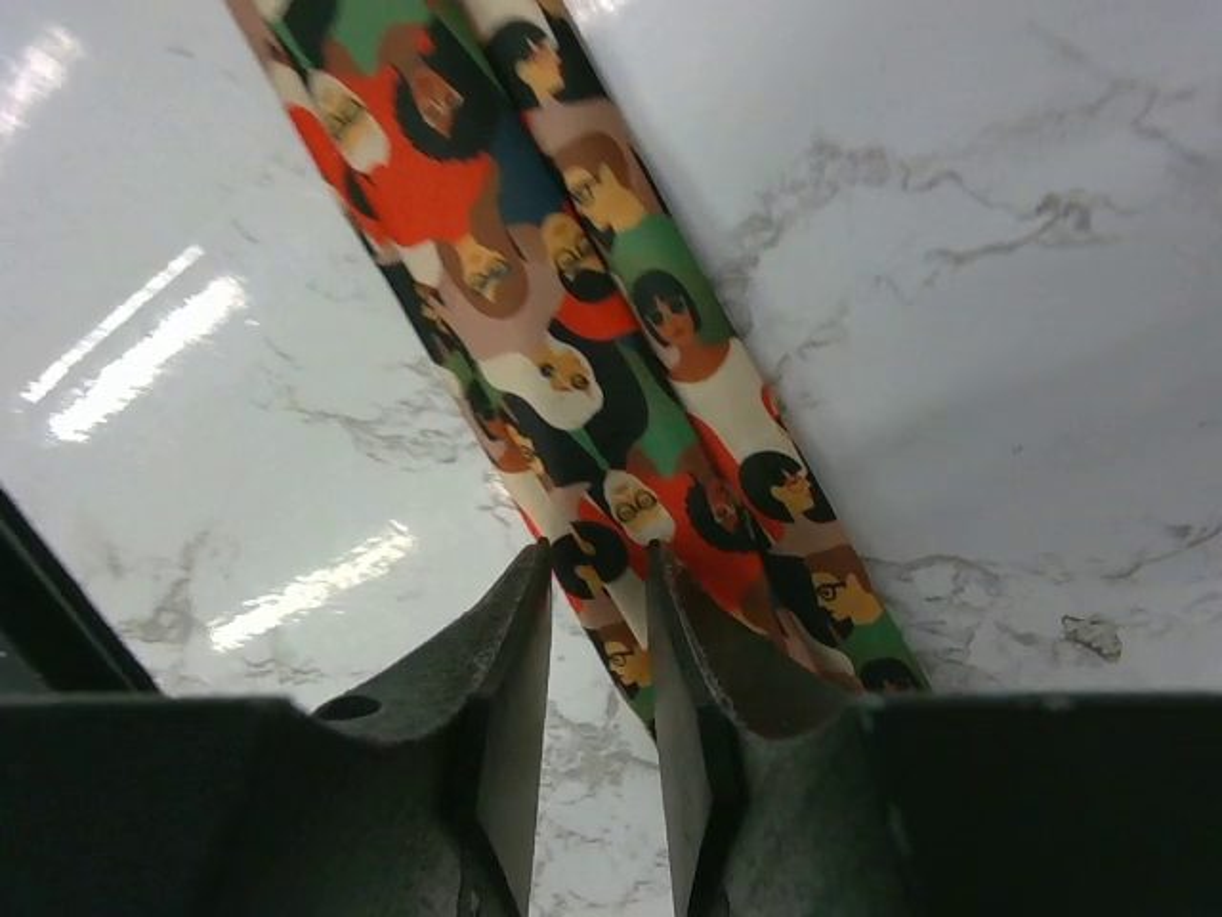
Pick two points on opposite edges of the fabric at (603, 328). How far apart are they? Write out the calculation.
Actual size ≈ 5.5 cm
Opposite edges: (460, 407), (703, 274)
Size in pixels = √((703 − 460)² + (407 − 274)²) = 277 px
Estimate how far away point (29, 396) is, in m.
0.189
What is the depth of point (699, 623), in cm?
10.1
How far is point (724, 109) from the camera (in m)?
0.127
